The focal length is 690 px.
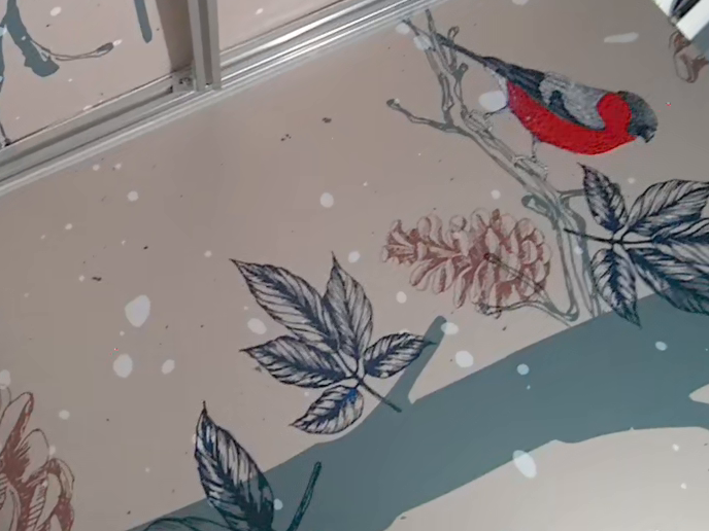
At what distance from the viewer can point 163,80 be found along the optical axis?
0.83m

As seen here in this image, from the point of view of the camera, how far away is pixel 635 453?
2.681 feet

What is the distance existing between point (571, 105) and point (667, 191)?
0.416 feet

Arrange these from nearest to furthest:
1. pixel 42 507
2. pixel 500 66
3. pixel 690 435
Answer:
pixel 42 507 < pixel 690 435 < pixel 500 66

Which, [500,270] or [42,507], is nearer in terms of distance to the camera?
[42,507]

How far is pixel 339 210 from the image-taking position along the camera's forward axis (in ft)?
2.76

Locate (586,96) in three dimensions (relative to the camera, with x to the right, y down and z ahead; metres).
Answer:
(0.247, -0.188, 0.912)

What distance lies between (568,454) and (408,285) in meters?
0.21

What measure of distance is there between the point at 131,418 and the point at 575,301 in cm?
48.2

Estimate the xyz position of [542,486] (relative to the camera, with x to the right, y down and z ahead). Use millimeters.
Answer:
(163, 195, 797)

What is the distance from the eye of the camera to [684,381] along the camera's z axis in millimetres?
839

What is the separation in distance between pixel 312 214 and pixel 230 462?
0.901 feet

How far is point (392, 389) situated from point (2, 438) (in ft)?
1.40

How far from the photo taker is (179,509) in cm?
73.8

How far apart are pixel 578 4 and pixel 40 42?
0.65 meters

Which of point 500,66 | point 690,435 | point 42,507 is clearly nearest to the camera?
point 42,507

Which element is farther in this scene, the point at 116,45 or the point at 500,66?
the point at 500,66

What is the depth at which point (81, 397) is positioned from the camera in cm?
74.8

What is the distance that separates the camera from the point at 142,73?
799 mm

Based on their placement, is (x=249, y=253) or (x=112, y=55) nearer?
(x=112, y=55)

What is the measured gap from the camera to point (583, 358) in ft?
2.73

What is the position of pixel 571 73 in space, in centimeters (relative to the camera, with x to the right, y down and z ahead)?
(23.4, -21.5, 91.8)

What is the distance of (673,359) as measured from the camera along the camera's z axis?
0.84 meters
